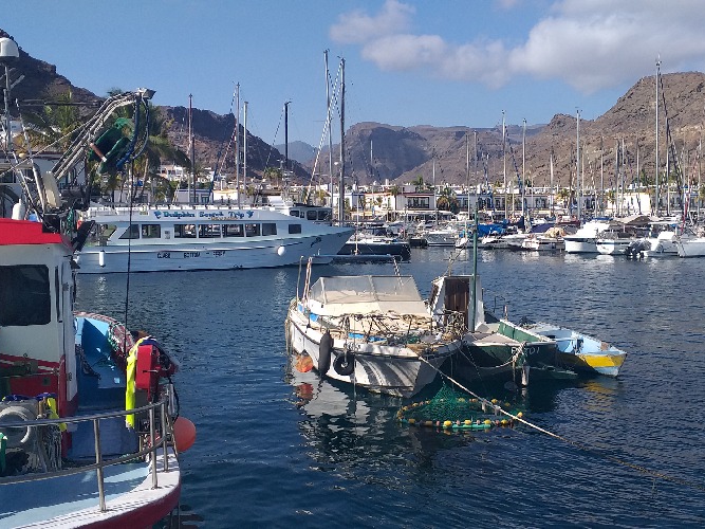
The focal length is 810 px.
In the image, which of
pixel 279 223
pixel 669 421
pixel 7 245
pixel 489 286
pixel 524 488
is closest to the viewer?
pixel 7 245

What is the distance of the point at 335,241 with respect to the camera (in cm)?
6795

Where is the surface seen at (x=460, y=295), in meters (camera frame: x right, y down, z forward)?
(3.51, 1.02, 26.35)

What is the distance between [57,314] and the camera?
12.5 m

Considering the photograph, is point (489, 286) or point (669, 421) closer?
point (669, 421)

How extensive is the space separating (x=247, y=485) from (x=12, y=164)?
7.44 metres

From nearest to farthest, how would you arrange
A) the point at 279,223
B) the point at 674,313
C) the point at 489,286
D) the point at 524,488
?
the point at 524,488 → the point at 674,313 → the point at 489,286 → the point at 279,223

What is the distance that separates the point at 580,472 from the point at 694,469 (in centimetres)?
241

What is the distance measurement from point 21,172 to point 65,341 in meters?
3.22

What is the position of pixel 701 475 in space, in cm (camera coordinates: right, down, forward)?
(712, 431, 1620)

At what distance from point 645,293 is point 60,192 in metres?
40.6

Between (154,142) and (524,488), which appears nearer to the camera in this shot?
(524,488)

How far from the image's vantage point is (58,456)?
10.8 meters

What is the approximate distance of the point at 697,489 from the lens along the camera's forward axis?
15.4 metres

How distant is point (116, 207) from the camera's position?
65843 mm

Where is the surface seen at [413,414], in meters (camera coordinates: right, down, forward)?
(1.54, 3.74, 20.32)

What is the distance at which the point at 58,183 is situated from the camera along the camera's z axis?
16437 mm

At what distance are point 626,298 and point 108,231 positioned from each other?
39067mm

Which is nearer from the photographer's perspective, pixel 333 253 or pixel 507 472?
pixel 507 472

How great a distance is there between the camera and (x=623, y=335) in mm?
33656

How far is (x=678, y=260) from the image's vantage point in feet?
241

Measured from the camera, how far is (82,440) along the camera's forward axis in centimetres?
1209

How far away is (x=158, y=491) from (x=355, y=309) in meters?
15.4
